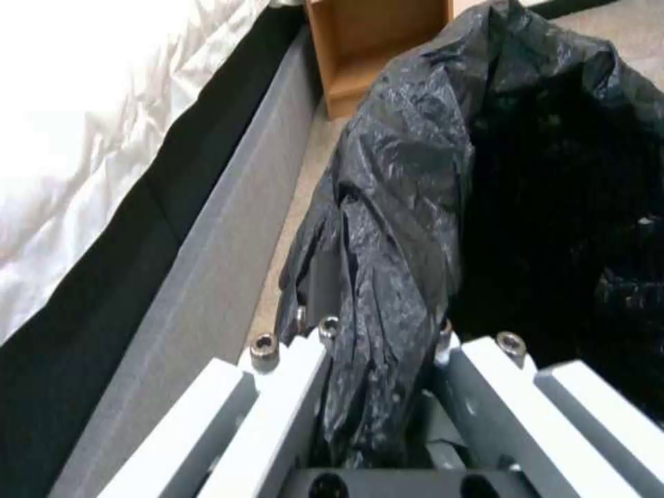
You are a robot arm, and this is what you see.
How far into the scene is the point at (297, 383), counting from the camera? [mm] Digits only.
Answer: 82
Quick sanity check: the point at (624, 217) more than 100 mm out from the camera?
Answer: yes
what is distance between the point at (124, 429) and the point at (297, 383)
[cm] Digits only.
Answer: 39.6
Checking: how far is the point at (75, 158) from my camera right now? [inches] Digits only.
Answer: 12.5
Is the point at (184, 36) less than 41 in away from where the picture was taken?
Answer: yes
